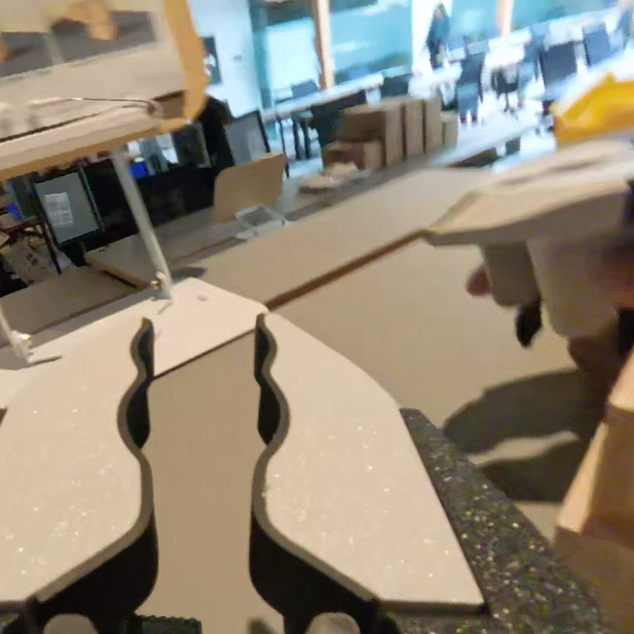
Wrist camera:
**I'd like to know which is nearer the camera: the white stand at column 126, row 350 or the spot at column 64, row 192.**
The white stand at column 126, row 350.

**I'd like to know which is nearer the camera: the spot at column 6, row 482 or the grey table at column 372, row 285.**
The spot at column 6, row 482.

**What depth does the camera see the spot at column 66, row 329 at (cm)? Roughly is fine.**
42 cm.

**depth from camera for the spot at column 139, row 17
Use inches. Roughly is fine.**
16 in.

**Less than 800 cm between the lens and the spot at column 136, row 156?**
Yes.

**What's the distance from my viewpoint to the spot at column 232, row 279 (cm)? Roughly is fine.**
49 cm.

